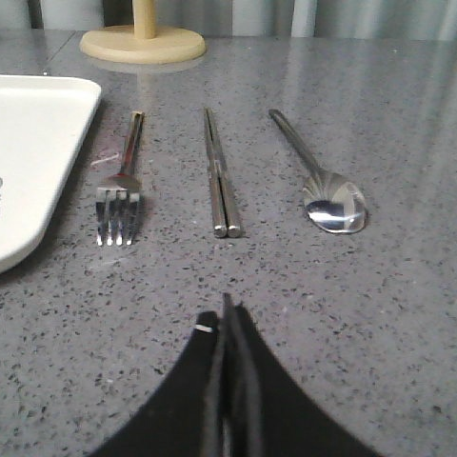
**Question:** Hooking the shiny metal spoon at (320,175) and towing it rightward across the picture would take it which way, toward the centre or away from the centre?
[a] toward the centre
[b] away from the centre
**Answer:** [b]

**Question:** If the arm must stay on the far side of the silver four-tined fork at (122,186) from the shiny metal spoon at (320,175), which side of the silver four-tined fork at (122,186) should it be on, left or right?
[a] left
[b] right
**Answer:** [a]

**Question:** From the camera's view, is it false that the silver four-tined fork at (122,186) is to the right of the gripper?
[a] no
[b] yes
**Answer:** [b]

